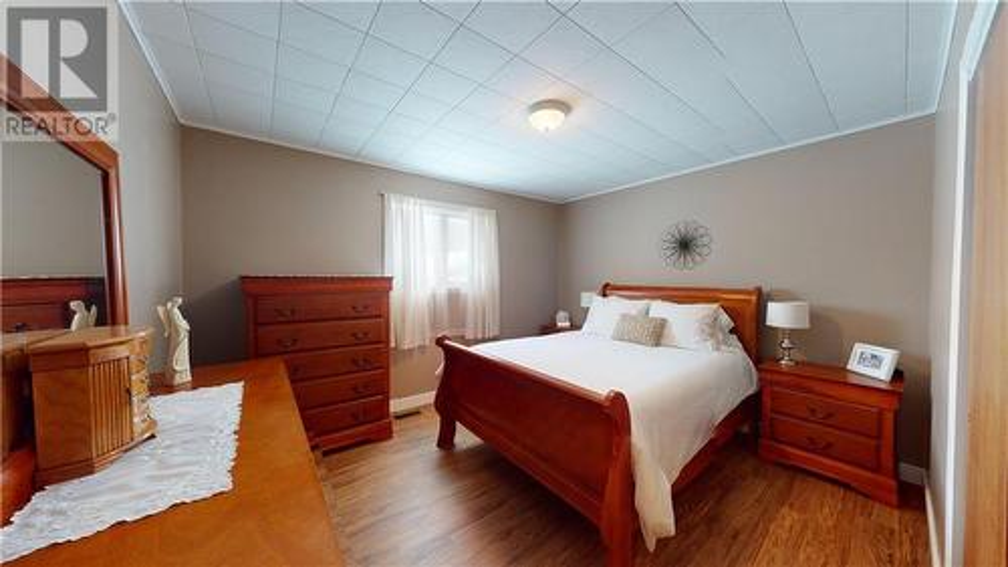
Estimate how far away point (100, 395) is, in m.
0.77
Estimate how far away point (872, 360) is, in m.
2.21
